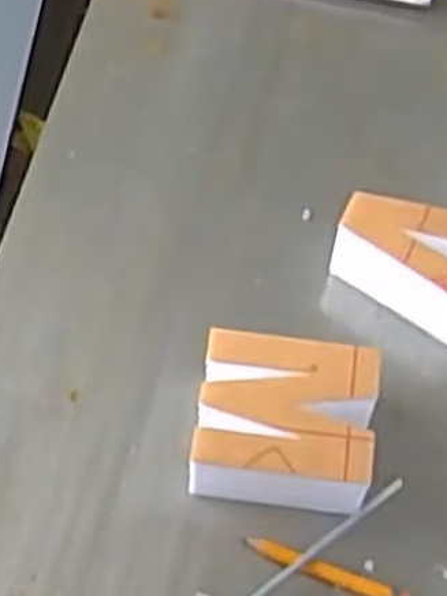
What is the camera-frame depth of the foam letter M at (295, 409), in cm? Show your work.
Edge pixels: (196, 414), (375, 437)
Physical size across the line of sight ≈ 8.7 cm
Size in pixels = √((375 - 196)² + (437 - 414)²) = 180 px
Focal length ≈ 1100 px
Depth = focal length × physical size / size in pixels = 1100 × 8.7 / 180 = 53.2 cm
